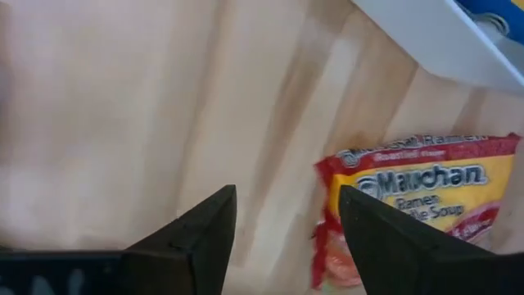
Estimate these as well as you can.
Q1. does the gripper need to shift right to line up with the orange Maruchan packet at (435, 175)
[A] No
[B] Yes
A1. [B]

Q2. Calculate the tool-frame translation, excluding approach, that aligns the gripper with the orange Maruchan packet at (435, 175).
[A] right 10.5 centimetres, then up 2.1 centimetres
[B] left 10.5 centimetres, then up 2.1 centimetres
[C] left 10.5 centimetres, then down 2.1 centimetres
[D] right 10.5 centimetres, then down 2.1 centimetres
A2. [D]

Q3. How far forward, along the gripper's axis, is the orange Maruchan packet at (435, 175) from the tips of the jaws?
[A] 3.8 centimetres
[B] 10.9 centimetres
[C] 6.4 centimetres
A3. [C]

